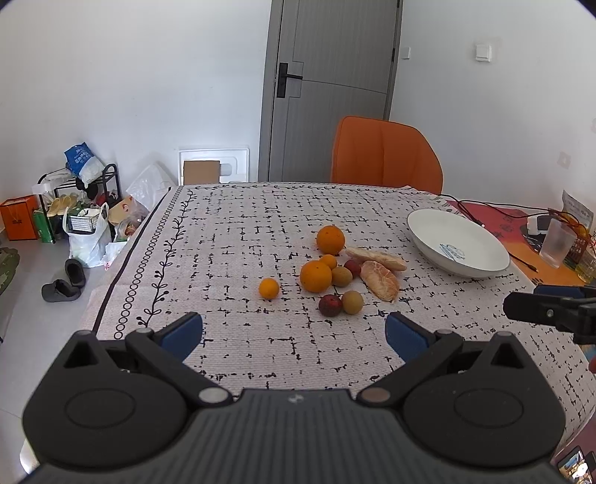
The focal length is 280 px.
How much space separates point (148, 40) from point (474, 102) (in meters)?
1.871

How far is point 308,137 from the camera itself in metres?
1.739

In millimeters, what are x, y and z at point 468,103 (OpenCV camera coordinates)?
(825, -694, 1005)

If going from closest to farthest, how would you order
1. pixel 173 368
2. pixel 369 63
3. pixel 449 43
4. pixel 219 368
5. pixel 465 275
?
pixel 173 368
pixel 219 368
pixel 465 275
pixel 449 43
pixel 369 63

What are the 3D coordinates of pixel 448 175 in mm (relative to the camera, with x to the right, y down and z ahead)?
(789, -375, 1245)

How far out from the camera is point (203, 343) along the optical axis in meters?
0.246

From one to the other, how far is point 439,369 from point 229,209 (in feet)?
1.552

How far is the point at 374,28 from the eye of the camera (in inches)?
54.10

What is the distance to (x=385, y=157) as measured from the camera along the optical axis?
0.948 m

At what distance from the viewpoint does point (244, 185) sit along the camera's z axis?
2.001 ft

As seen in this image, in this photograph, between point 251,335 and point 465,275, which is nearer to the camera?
point 251,335

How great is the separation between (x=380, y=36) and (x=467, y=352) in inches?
80.90

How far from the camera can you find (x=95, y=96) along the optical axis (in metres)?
1.264

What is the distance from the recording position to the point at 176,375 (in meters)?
0.064

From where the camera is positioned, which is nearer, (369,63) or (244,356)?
(244,356)

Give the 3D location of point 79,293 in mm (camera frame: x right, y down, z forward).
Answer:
(-1232, 259, 1208)

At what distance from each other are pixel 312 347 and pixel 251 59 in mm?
1727

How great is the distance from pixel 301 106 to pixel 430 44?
3.048ft

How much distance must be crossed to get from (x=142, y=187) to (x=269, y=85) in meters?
1.007

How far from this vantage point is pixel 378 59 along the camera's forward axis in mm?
1506

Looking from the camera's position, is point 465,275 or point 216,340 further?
point 465,275

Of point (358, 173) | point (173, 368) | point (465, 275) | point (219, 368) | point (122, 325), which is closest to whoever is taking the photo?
point (173, 368)

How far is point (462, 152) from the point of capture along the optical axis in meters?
1.113
